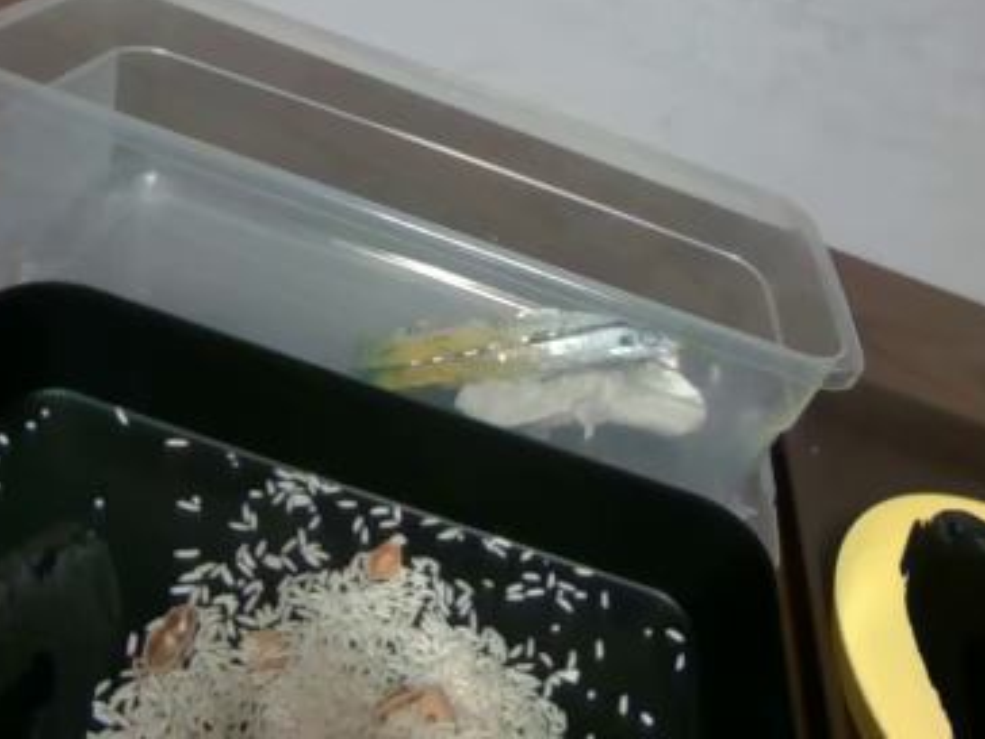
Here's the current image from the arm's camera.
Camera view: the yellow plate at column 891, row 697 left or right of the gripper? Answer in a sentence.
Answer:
With the gripper as reference, the yellow plate sits to the right.
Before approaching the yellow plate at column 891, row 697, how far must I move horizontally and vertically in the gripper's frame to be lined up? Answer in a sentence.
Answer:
Aligning the claw with the yellow plate at column 891, row 697 in gripper coordinates takes 133 mm right and 195 mm down.
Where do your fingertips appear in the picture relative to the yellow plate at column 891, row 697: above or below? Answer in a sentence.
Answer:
The fingertips appear above the yellow plate at column 891, row 697 in the picture.
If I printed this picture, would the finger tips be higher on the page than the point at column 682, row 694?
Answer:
Yes.
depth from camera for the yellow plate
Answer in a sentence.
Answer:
The distance from the camera to the yellow plate is 299 mm.
